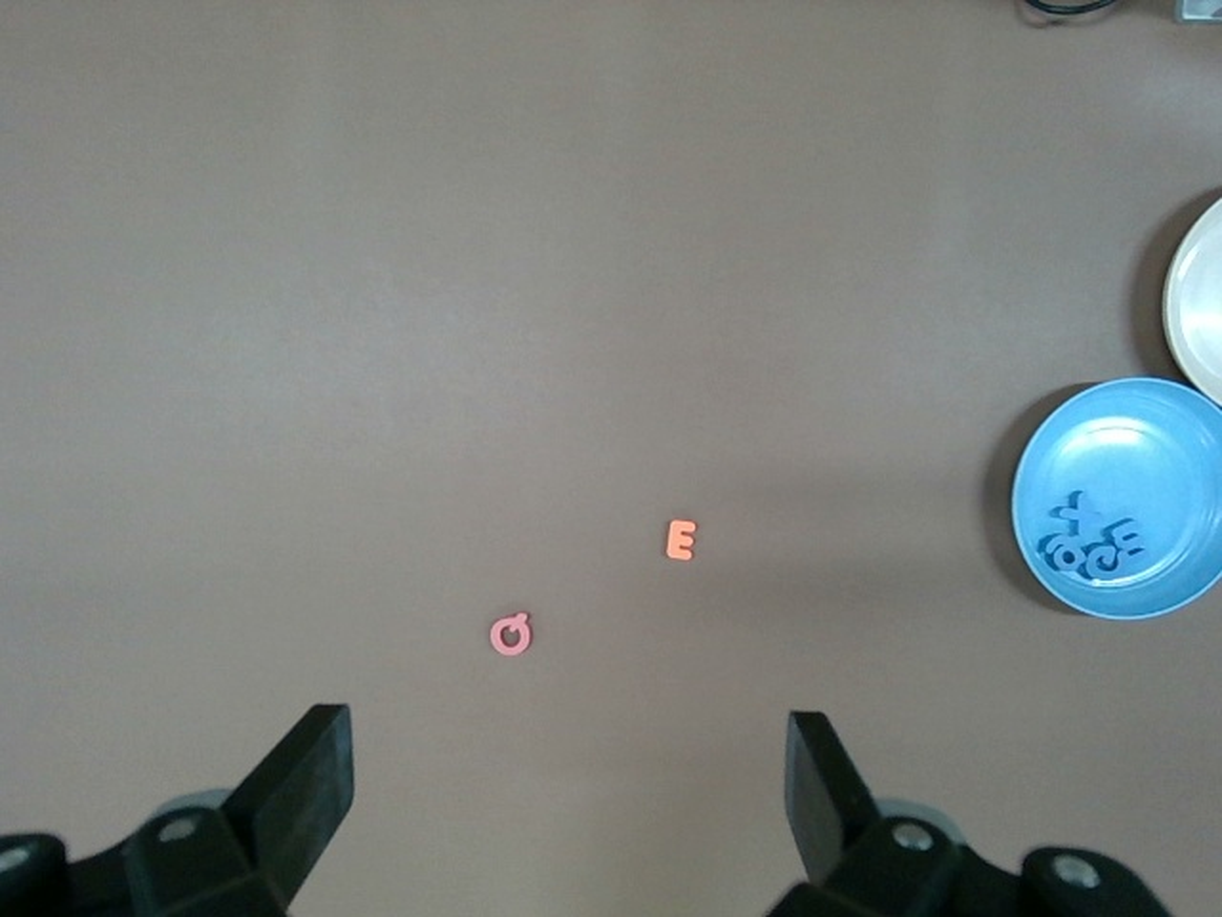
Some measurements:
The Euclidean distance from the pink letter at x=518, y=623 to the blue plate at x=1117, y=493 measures 515mm.
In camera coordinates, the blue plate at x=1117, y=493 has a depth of 617mm.
